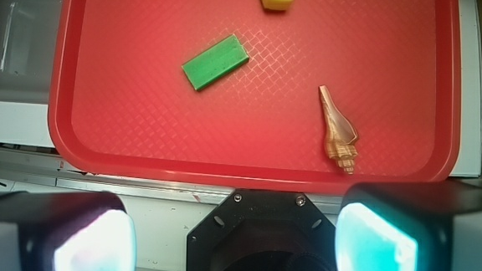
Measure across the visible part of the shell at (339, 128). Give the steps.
True span ~ 2.6 cm
Edge pixels: (326, 130), (353, 128)
Apparent span = sqrt((353 - 326)**2 + (130 - 128)**2) = 27 px
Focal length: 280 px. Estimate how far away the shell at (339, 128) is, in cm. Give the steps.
Distance = focal length * true span / apparent span = 280 * 2.6 / 27 = 27.0 cm
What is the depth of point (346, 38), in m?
0.291
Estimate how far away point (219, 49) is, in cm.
28.0
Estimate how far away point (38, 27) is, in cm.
32.0
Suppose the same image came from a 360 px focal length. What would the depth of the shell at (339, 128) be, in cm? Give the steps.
Distance = focal length * true span / apparent span = 360 * 2.6 / 27 = 34.7 cm
